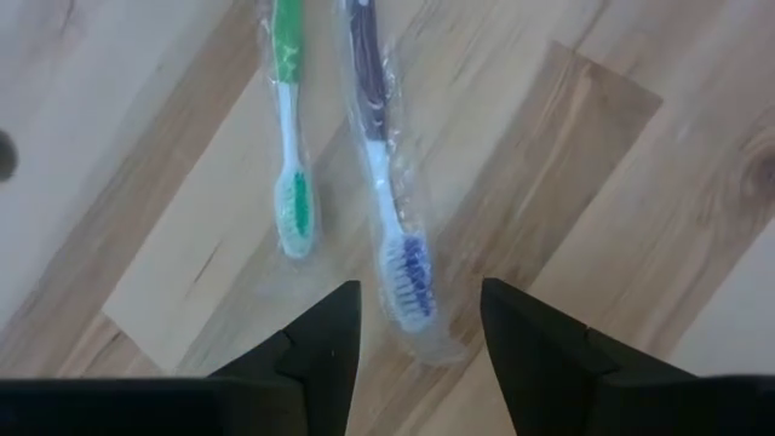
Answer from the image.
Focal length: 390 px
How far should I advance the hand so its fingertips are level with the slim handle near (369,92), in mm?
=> 50 mm or so.
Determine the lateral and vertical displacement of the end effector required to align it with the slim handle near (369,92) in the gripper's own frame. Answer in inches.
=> Move the gripper 0.7 in to the left and 2.0 in up.
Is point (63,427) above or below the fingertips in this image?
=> In the image, point (63,427) is below the fingertips.
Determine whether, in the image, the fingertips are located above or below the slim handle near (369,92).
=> The fingertips appear below the slim handle near (369,92) in the image.
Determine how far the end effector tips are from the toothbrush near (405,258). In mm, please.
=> It measures 14 mm.
